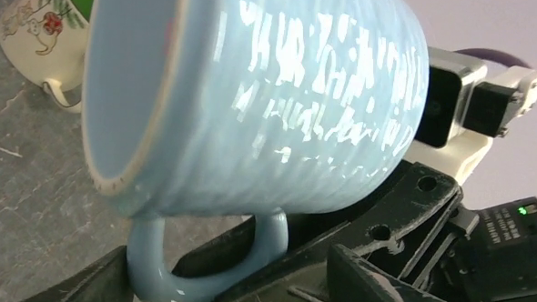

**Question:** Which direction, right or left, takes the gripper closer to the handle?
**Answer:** Left

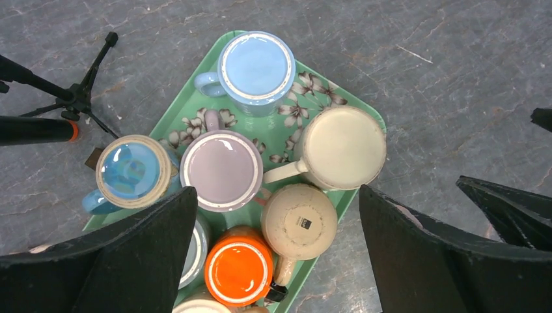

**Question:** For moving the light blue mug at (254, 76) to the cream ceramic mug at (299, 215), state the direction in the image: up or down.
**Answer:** Down

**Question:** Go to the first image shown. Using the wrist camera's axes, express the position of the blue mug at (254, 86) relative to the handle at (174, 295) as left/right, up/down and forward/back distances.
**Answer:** Right by 1.0 in / up by 2.2 in / back by 1.9 in

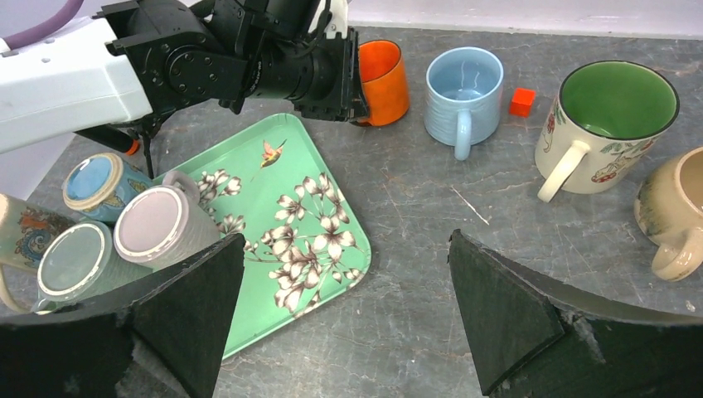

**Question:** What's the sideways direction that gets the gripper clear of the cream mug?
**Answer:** Left

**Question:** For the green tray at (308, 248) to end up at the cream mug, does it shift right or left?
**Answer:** Right

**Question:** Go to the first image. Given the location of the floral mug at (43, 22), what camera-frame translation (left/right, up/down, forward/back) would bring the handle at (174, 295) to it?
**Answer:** Left by 6.4 in / up by 8.1 in / forward by 9.4 in

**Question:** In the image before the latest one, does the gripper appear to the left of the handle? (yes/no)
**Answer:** Yes

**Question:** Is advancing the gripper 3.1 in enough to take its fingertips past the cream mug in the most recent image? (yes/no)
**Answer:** No

